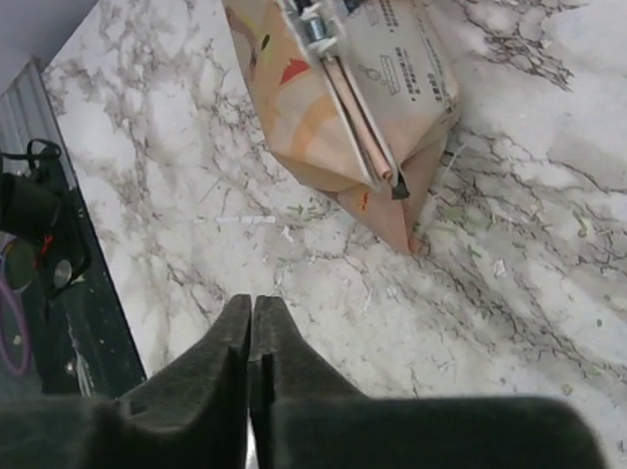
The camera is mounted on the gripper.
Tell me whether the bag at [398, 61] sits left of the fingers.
No

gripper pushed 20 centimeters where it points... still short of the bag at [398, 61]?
No

